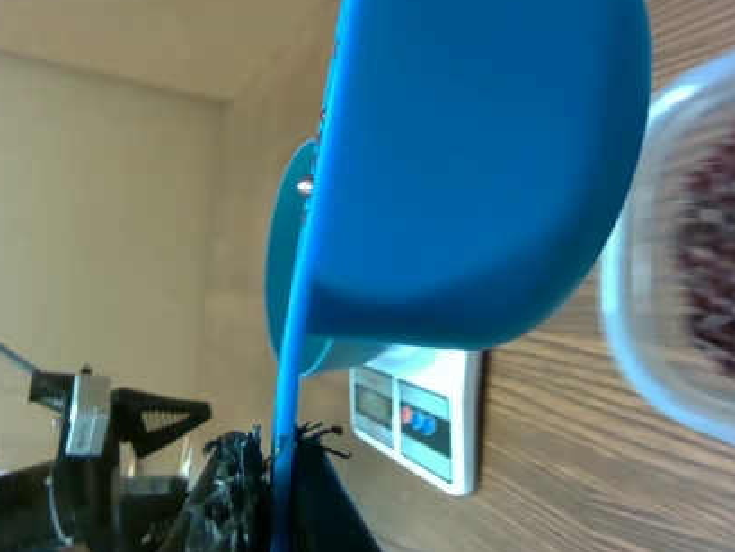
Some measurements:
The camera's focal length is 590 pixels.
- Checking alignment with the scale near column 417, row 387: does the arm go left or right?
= right
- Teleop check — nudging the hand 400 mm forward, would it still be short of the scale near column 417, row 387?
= Nope.
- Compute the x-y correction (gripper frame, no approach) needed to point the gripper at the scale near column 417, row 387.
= Right: 89 mm; down: 182 mm.
